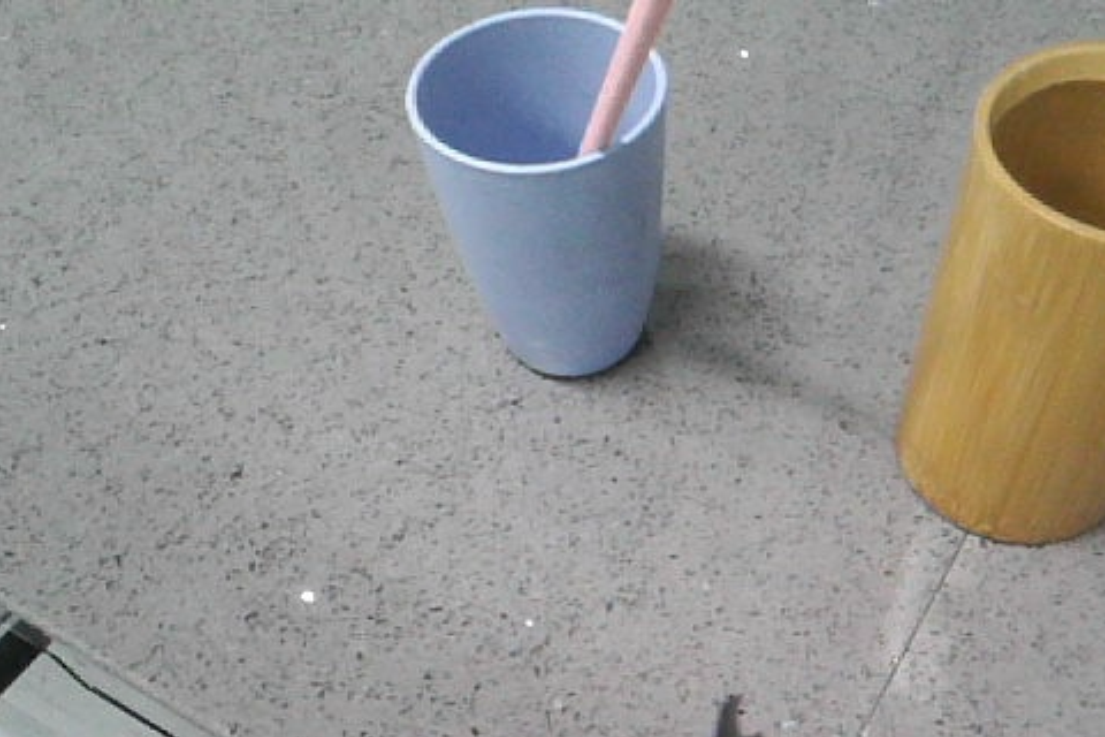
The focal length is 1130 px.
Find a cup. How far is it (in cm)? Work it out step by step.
Position in the image: (558, 229)
Edges: (436, 193), (661, 193)
Apparent span = 661 - 436 = 225 px
True span ≈ 6.9 cm
Depth = focal length × true span / apparent span = 1130 × 6.9 / 225 = 34.7 cm
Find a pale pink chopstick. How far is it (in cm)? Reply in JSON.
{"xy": [625, 56], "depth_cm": 29.1}
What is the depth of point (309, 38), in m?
0.536
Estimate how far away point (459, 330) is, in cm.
43.4
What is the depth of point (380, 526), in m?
0.385
